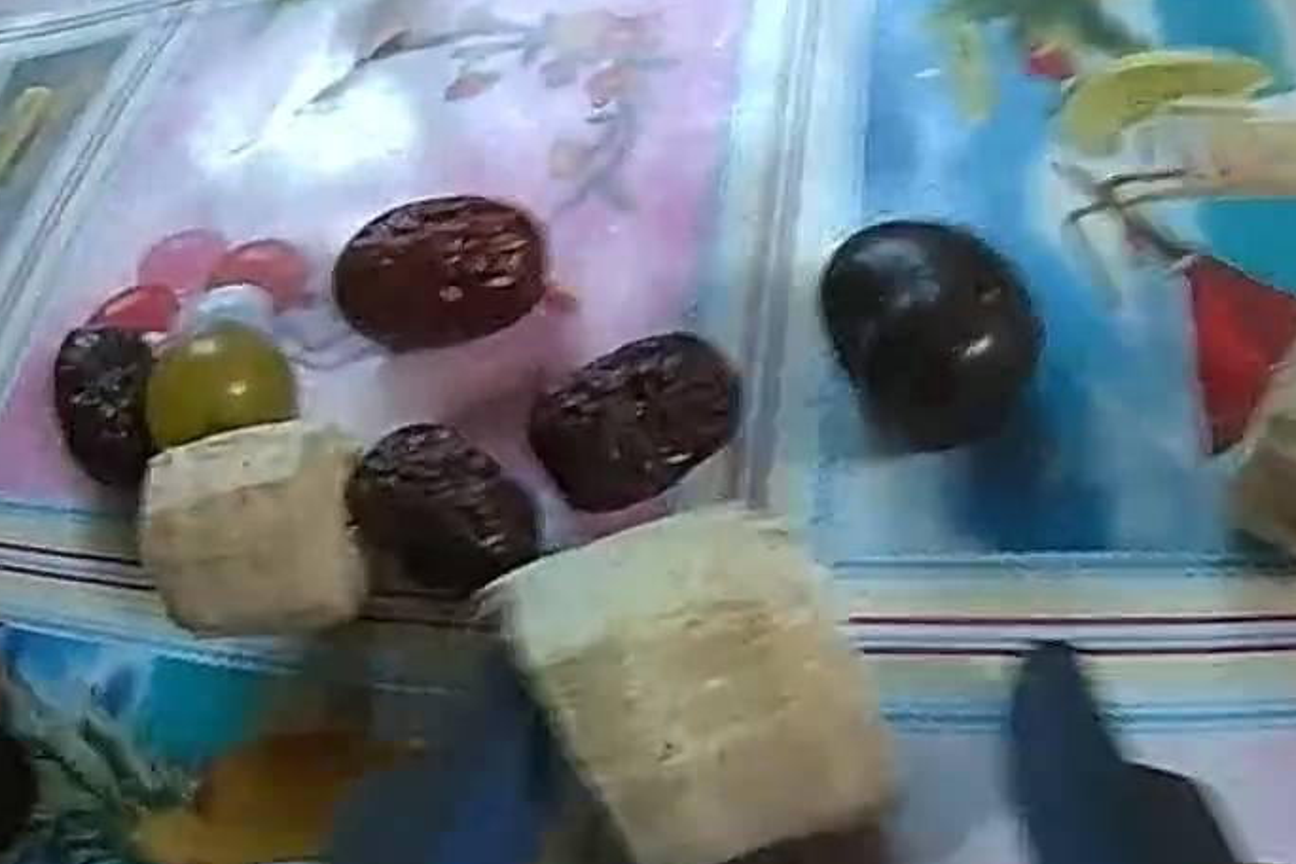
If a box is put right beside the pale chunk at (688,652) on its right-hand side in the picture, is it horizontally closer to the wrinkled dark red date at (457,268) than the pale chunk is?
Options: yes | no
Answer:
no
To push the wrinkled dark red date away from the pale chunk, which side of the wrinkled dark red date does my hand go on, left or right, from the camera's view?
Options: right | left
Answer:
right
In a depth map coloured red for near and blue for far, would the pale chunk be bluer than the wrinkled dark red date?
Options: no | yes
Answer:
no
